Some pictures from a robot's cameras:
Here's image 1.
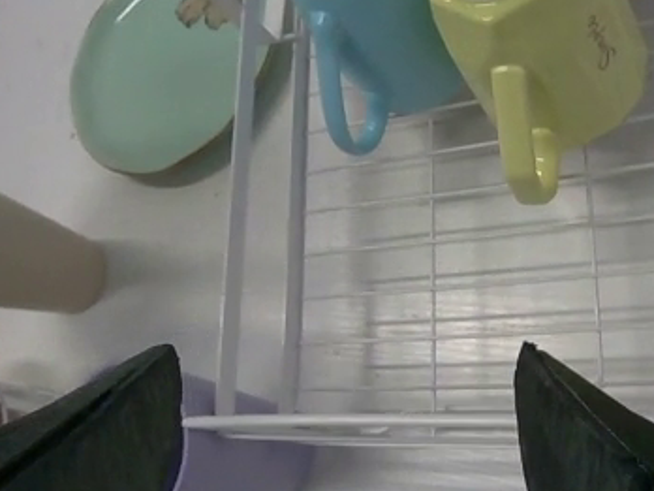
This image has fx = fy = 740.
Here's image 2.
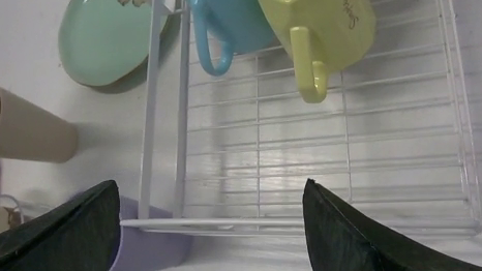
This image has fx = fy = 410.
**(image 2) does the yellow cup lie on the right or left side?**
Right

